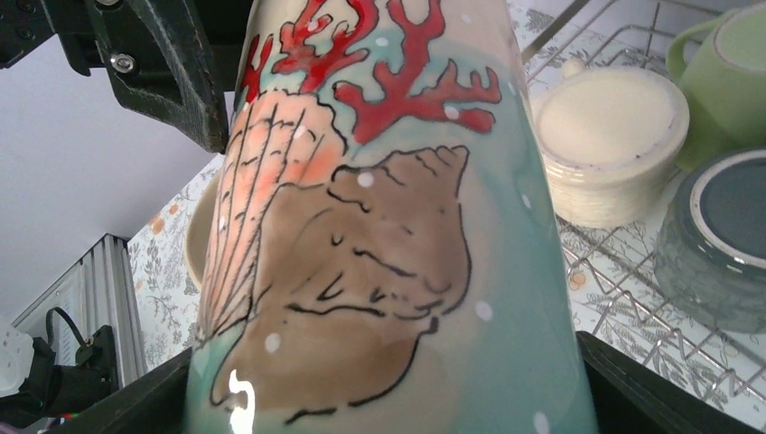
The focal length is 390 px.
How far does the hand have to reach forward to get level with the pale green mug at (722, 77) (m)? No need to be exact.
0.18m.
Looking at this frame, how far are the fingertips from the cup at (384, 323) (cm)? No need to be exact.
4cm.
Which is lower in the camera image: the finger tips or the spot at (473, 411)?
The spot at (473, 411).
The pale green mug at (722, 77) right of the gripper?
Yes.
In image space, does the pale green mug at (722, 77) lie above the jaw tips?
Yes.
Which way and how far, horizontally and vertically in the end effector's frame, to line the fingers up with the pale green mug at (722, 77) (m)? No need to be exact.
0.19m to the right, 0.05m up.
